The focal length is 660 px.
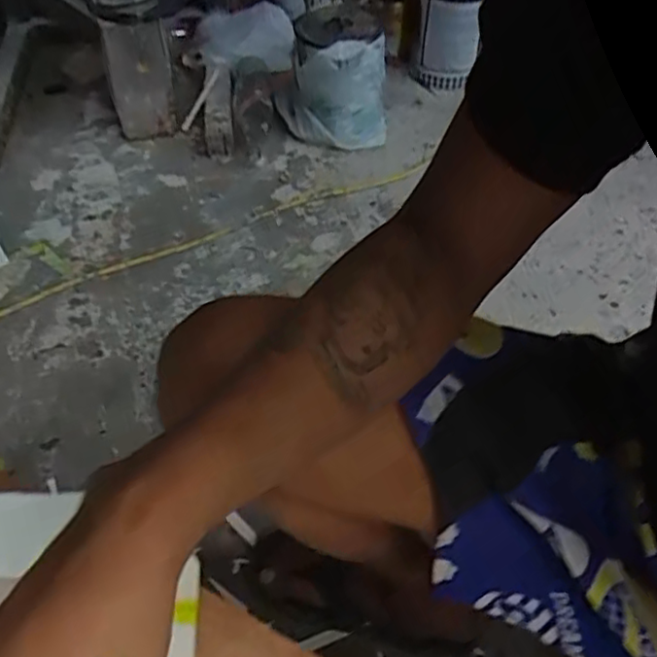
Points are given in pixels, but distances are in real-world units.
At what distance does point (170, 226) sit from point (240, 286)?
0.180m

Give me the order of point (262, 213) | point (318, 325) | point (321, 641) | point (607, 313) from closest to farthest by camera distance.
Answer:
point (318, 325)
point (321, 641)
point (607, 313)
point (262, 213)

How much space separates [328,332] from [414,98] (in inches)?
50.01

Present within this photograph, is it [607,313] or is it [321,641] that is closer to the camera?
[321,641]

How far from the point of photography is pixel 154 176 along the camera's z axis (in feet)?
4.034

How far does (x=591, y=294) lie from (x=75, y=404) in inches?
31.48

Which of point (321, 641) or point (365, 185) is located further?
point (365, 185)

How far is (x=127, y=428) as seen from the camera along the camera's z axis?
3.006 feet

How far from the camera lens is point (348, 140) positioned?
1.261 metres

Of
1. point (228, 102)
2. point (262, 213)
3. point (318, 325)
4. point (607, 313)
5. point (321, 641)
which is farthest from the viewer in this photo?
point (228, 102)

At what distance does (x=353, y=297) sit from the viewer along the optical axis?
33.1 cm

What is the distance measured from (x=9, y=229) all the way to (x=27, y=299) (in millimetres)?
172

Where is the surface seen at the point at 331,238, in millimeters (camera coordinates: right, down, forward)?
(6, -156, 1138)

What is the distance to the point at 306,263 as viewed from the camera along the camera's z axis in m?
1.100

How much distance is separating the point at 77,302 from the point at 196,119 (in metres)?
0.481

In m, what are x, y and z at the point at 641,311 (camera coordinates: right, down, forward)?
(0.494, -0.027, 1.035)

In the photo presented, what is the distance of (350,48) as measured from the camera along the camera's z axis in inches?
43.44

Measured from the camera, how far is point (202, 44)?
4.539ft

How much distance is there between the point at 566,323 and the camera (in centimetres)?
102.9

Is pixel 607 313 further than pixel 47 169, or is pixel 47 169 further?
pixel 47 169

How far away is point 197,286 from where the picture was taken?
42.21 inches

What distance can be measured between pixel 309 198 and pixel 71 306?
44.7 centimetres

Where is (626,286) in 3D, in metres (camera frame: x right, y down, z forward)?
(0.478, -0.068, 1.054)
